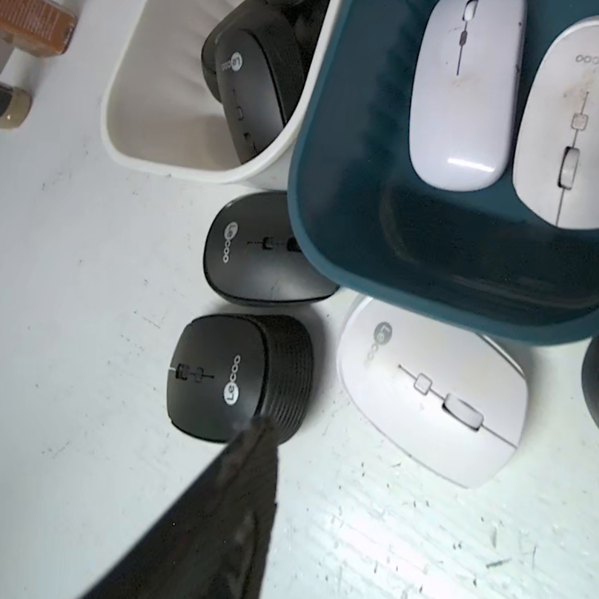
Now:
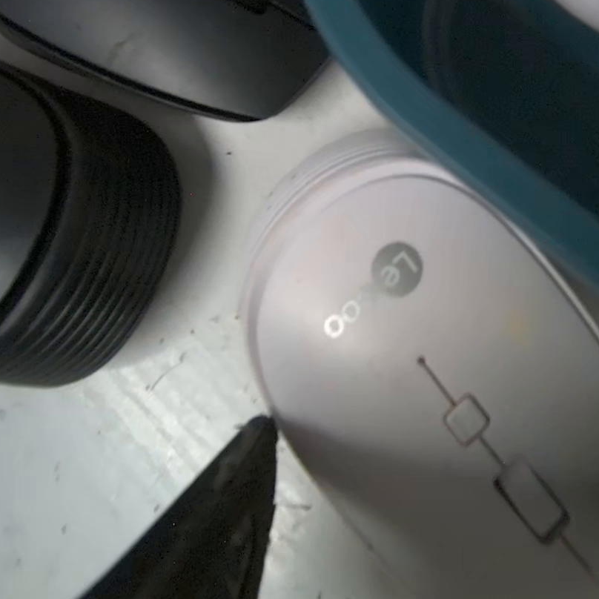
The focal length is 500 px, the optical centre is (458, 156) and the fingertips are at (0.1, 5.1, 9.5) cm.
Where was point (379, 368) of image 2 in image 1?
[385, 375]
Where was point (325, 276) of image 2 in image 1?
[360, 347]
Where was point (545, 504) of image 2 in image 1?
[469, 412]
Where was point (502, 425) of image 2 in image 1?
[437, 381]
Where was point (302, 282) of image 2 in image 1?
[353, 353]
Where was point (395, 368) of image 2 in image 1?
[391, 373]
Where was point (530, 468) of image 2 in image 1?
[456, 397]
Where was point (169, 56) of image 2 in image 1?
[291, 284]
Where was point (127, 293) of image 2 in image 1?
[299, 391]
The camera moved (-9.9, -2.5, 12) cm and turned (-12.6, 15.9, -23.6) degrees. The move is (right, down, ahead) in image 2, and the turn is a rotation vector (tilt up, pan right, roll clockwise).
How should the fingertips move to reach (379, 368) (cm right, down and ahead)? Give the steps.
Same point in image 1: (385, 375)
Lens distortion: small
Without the rotation = (385, 375) rotated by (12.6, -15.9, 23.6) degrees = (181, 194)
Parallax in x = 181 - 379 = -198 px
Pixels from centre = 181 - 458 = -277 px
Depth = (focal length × move right - pixels from centre × move ahead) / parallax = (500 × (-9.9) - (-277) × 12) / (-198) = (-4950 - (-3324)) / (-198) = -1626 / (-198) = 8.2 cm
Right of the camera ≈ -1.3 cm
Down from the camera ≈ 3.3 cm
From the fingertips = (right, down, depth) - fingertips = (-1.3, 3.3, 8.2) - (0.1, 5.1, 9.5) = (-1.4, -1.8, -1.3) cm
Between the fingers? no
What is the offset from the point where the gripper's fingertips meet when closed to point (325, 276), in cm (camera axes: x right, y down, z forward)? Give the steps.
Same point in image 1: (360, 347)
Lens distortion: small
Without the rotation = (360, 347) rotated by (12.6, -15.9, 23.6) degrees = (163, 159)
Parallax in x = 163 - 325 = -162 px
Pixels from centre = 163 - 458 = -295 px
Depth = (focal length × move right - pixels from centre × move ahead) / parallax = (500 × (-9.9) - (-295) × 12) / (-162) = (-4950 - (-3540)) / (-162) = -1410 / (-162) = 8.7 cm
Right of the camera = (x - centre x) × depth / focal length = (325 - 458) × 8.7 / 500 = -2.3 cm
Down from the camera = (y - centre y) × depth / focal length = (276 - 156) × 8.7 / 500 = 2.1 cm
From the fingertips = (right, down, depth) - fingertips = (-2.3, 2.1, 8.7) - (0.1, 5.1, 9.5) = (-2.4, -3.0, -0.8) cm
Between the fingers? no
